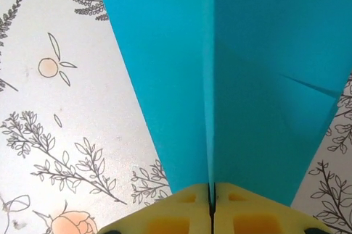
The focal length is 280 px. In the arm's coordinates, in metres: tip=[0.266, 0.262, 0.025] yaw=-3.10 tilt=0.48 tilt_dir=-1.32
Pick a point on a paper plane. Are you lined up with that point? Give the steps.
Paper plane: at (264, 25)
Spot straight below the gripper: (215, 186)
Offset right in the image ≈ 0.019 m
Offset up in the image ≈ 0.058 m
Image right, in the arm's axes = (cos(yaw), sin(yaw)) = (cos(-3.10), sin(-3.10)) = (-0.999, -0.042)
Image up, in the arm's axes = (-sin(yaw), cos(yaw)) = (0.042, -0.999)
Move = offset right × image right + offset up × image up = 0.019 × (-0.999, -0.042) + 0.058 × (0.042, -0.999) = (-0.017, -0.059) m
New position = tip + move = (0.266, 0.262) + (-0.017, -0.059) = (0.249, 0.203) m
Distance to move = √((-0.017)² + (-0.059)²) = 0.061 m
Lined up (within 0.02 m)? 0.061 ≥ 0.02, so no
